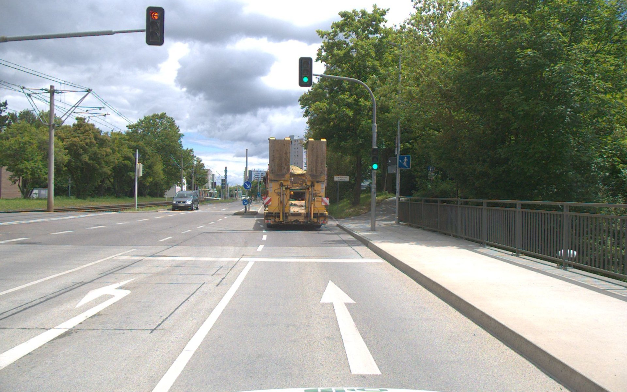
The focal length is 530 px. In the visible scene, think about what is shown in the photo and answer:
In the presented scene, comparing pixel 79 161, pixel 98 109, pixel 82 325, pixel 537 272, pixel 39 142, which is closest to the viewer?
pixel 82 325

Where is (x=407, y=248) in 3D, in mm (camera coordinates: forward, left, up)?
(13390, -2259, -1348)

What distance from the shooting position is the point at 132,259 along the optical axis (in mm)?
12025

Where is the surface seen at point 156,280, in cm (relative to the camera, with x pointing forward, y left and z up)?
(937, 288, -148)

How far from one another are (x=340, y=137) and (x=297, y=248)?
21294 millimetres

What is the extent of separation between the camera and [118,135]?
64.8 m

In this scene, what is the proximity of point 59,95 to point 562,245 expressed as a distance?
31.7m

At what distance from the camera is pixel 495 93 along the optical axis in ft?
52.5

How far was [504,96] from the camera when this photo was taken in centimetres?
1660

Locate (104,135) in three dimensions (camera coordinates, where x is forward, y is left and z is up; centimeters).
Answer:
(6670, 2701, 691)

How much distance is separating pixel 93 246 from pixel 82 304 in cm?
796

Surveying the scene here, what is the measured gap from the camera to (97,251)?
44.2 feet

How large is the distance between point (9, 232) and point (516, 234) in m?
16.2

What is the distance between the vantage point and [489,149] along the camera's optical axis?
18.9 meters

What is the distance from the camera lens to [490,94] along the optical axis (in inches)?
662

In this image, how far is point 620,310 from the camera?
6.35 meters

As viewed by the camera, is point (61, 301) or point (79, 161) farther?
point (79, 161)

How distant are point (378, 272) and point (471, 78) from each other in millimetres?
8405

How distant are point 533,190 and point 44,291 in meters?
14.8

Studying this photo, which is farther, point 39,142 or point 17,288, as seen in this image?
point 39,142

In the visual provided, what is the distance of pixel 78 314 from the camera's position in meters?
6.74

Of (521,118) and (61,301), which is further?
(521,118)

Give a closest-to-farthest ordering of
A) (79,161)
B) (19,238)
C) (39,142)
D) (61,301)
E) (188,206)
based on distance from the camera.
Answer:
(61,301) < (19,238) < (188,206) < (39,142) < (79,161)
